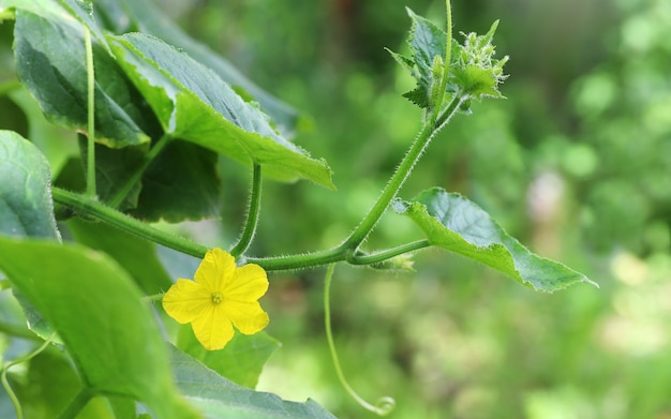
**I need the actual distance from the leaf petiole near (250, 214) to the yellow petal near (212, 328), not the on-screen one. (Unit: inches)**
2

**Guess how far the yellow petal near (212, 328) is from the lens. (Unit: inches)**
18

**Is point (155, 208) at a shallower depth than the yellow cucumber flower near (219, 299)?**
No.

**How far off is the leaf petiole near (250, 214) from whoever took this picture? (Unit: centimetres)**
46

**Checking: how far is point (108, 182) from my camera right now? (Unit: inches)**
21

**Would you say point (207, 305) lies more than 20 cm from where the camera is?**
Yes.

